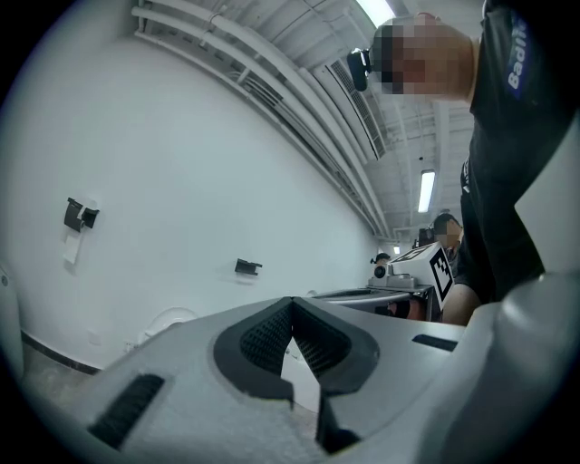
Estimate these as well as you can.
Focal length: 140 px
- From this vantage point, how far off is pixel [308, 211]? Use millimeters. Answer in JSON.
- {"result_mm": 1554}
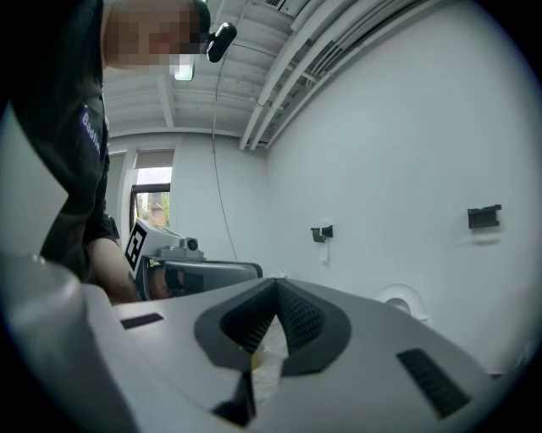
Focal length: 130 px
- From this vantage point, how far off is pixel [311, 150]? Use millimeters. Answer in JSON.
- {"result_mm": 1223}
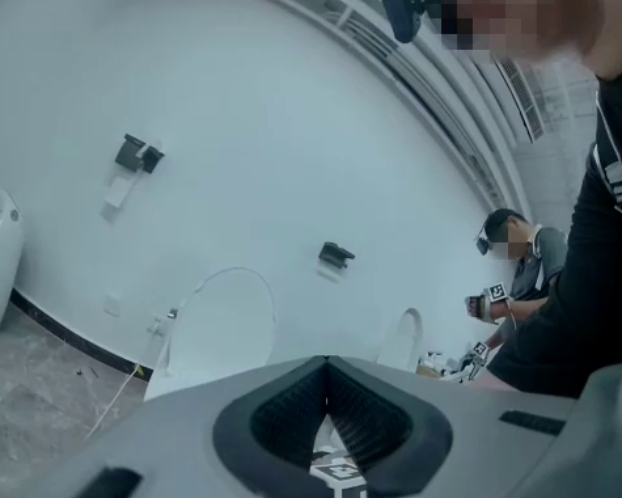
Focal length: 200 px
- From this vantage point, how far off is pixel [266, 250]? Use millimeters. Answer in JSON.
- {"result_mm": 992}
